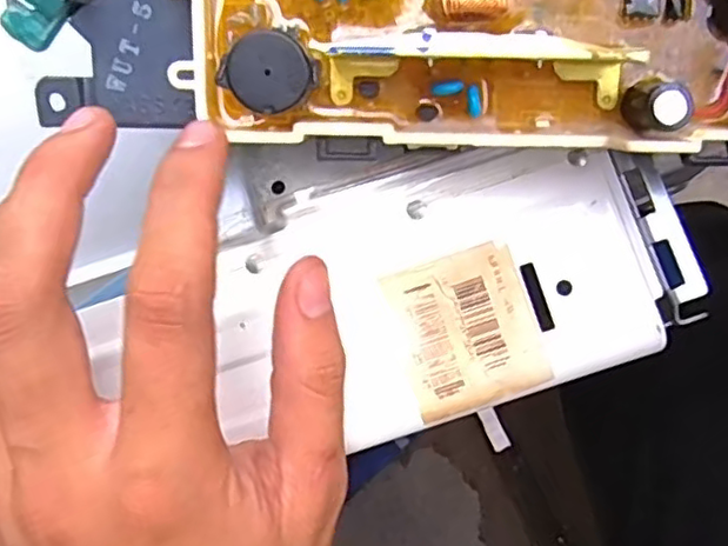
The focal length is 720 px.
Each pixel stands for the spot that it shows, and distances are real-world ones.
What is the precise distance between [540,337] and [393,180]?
0.228 feet

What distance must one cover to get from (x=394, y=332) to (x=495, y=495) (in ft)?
1.799

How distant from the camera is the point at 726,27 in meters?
0.186

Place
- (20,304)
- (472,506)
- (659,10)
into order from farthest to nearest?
(472,506), (659,10), (20,304)

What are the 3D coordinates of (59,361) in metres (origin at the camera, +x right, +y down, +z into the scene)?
(-0.069, 0.020, 0.173)

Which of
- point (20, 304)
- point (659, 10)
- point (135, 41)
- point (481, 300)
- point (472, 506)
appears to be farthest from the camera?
point (472, 506)

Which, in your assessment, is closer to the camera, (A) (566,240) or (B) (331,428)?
(B) (331,428)

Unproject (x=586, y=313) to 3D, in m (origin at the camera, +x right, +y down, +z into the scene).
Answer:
(0.071, 0.013, 0.225)

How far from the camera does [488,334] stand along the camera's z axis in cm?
22.8

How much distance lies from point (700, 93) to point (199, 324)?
14.7 cm

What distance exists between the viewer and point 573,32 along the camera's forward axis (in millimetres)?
192

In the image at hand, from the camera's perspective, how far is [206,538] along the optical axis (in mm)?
181

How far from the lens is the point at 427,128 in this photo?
0.197 meters

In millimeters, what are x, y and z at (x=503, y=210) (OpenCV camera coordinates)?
(46, -20, 229)

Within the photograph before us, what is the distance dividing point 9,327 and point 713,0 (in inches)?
7.65

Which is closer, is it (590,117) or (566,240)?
(590,117)

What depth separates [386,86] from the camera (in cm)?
19.7

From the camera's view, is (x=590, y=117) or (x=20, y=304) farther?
(x=590, y=117)

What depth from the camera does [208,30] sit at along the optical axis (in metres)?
0.192

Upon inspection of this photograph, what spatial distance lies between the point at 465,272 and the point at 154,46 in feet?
0.379

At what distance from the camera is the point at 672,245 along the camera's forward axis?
0.227m

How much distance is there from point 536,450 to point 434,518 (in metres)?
0.122

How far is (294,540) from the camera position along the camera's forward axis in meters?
0.201
